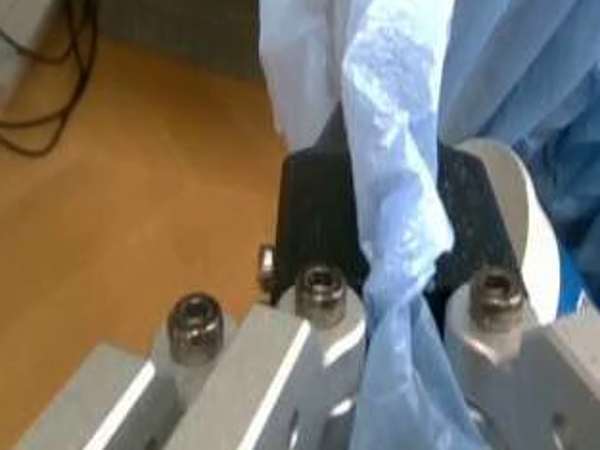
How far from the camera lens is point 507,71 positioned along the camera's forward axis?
195 mm

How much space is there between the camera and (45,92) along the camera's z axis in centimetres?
104.2

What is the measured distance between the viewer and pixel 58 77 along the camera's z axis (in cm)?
106.2

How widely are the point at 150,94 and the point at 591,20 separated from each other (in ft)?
3.300

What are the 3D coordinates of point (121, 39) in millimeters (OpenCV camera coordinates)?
(-329, -258, 1144)

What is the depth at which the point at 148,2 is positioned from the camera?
43.63 inches

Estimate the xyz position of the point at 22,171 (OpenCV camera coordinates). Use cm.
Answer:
(-42.9, -6.3, 97.6)

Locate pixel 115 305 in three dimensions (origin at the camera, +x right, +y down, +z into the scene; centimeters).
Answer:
(-27.1, 8.7, 94.4)

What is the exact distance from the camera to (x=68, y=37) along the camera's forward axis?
1102 mm

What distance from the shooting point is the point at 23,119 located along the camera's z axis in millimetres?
1010

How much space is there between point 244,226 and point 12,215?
357 mm

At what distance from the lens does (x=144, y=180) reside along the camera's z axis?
1044 mm

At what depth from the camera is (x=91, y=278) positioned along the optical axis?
0.947 metres

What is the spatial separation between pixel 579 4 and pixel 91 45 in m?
1.053

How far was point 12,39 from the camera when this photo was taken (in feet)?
3.306
